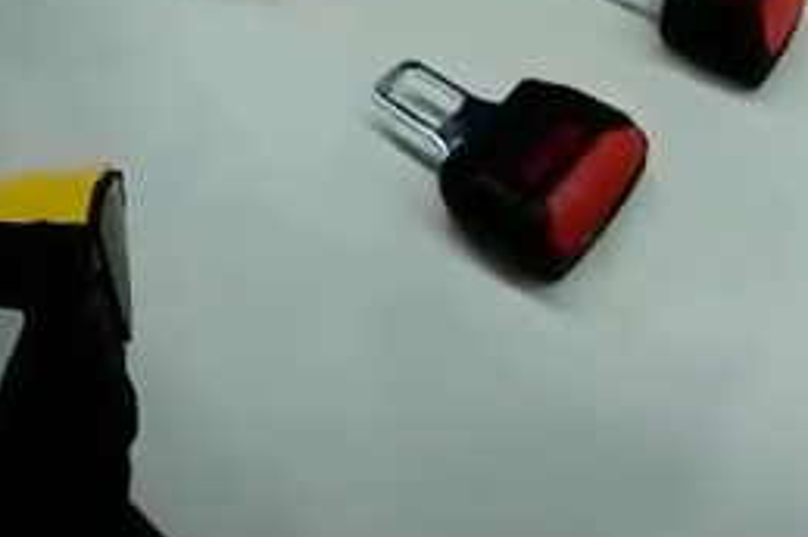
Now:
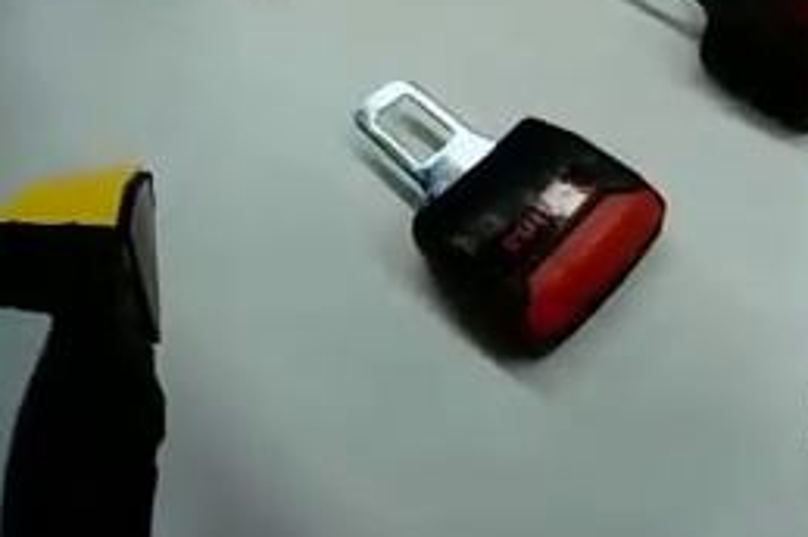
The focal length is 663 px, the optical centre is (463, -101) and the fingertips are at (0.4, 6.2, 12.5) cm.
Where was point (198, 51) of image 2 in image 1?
[205, 53]
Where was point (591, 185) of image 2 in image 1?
[590, 127]
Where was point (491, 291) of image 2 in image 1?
[509, 226]
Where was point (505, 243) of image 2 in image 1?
[525, 177]
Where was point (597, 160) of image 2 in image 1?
[592, 107]
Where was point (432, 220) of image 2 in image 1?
[451, 169]
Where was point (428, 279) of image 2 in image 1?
[449, 222]
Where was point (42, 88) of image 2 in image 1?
[51, 96]
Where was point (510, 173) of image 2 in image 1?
[517, 124]
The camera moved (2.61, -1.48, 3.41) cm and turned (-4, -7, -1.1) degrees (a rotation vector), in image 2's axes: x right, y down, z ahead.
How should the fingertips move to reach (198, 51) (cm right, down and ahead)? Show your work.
In image 1: (205, 53)
Lens distortion: significant, but it mostly cancels in the depth
Corrected for the turn = (205, 53) rotated by (4, 7, 1.1) degrees = (295, -4)
Disparity in x = 295 − 198 = 97 px
Pixels from centre = 295 − 463 = -168 px
Depth = (focal length × move right − pixels from centre × move ahead) / disparity = (663 × 2.61 − (-168) × 3.41) / 97 = (1730.43 − (-572.88)) / 97 = 2303.31 / 97 = 23.7 cm
Right of the camera ≈ -10.3 cm
Down from the camera ≈ 5.9 cm
From the fingertips = (right, down, depth) − fingertips = (-10.3, 5.9, 23.7) − (0.4, 6.2, 12.5) = (-10.7, -0.3, 11.2) cm
If I closed now, would that point be between the fingertips? no
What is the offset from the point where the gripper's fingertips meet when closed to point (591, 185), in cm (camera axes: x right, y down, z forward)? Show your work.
In image 1: (590, 127)
Lens distortion: too large to triangulate
Depth by eye ≈ 14.3 cm
Right of the camera ≈ 3.0 cm
Down from the camera ≈ 6.7 cm
From the fingertips = (right, down, depth) − fingertips = (3.0, 6.7, 14.3) − (0.4, 6.2, 12.5) = (2.6, 0.5, 1.8) cm
If I closed now, would that point be between the fingertips? no
